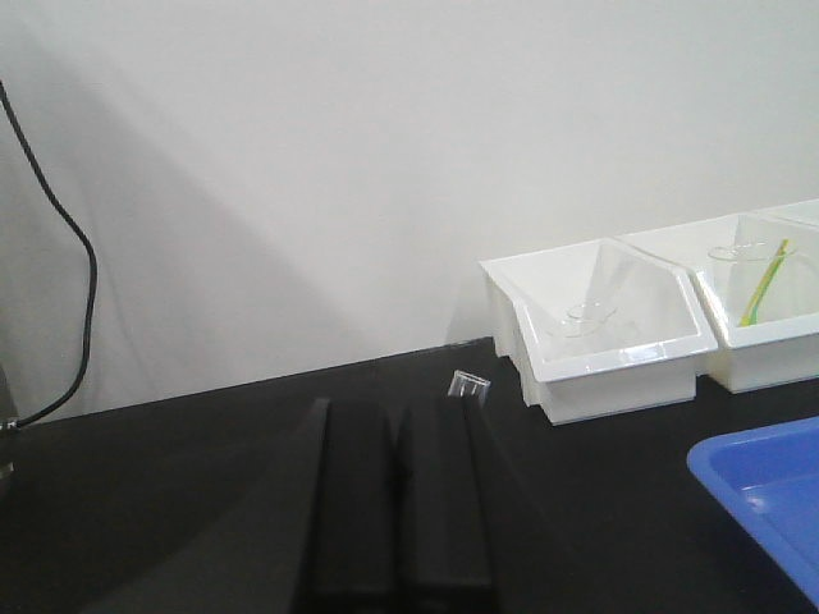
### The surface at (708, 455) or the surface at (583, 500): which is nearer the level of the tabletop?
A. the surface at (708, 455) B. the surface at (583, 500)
B.

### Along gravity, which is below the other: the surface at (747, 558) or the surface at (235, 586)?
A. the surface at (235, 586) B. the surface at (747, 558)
B.

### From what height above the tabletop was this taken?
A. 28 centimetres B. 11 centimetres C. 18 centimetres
A.

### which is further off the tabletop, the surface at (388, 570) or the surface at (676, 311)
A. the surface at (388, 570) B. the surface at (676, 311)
A.

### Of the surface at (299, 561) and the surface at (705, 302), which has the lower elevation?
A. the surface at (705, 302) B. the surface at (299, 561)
A.

